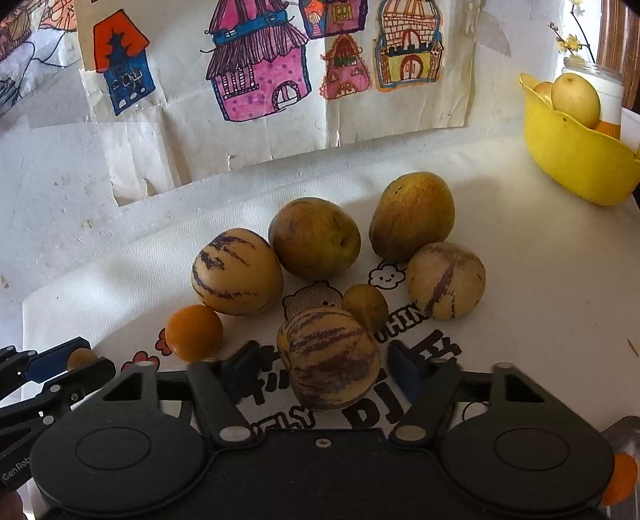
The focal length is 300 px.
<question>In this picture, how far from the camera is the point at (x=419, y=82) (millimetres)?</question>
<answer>237 millimetres</answer>
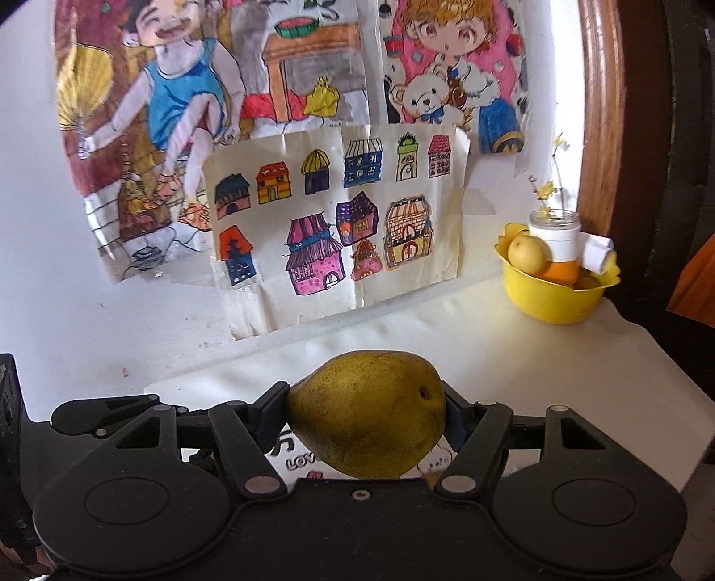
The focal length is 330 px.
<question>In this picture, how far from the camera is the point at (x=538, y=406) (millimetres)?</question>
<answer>360 millimetres</answer>
